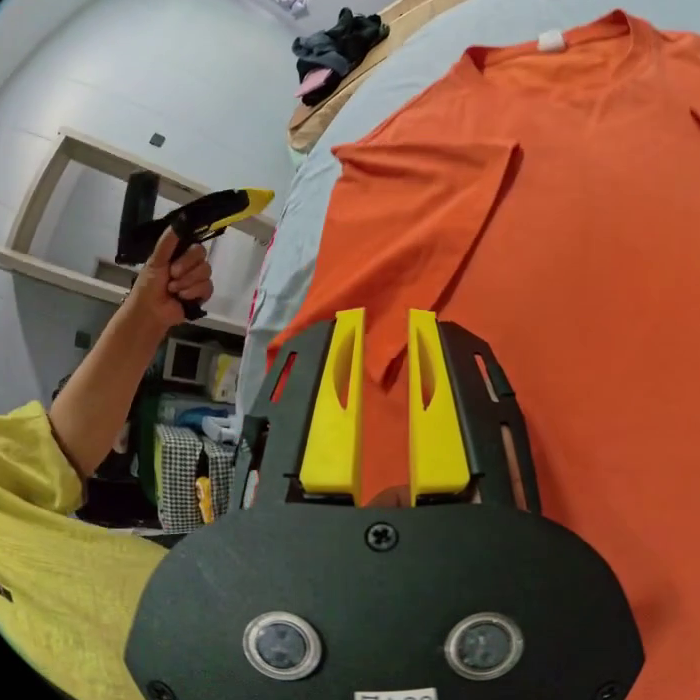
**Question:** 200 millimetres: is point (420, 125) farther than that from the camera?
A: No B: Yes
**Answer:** B

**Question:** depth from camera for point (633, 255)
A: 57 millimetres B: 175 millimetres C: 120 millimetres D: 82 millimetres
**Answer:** C

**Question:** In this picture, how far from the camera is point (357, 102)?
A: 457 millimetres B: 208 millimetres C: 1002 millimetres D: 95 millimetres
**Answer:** A

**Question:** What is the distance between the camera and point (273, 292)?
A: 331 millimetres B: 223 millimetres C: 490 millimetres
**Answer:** C

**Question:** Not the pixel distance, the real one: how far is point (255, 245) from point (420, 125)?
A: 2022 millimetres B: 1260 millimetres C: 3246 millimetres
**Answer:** C

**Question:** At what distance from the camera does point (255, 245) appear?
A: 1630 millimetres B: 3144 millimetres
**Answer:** B

